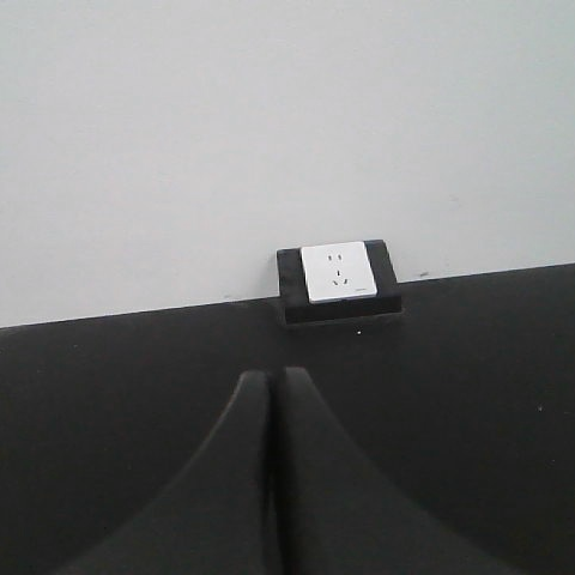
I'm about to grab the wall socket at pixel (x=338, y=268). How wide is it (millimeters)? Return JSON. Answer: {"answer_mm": 86}
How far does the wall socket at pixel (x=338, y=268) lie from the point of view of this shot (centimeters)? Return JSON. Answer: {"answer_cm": 76.3}
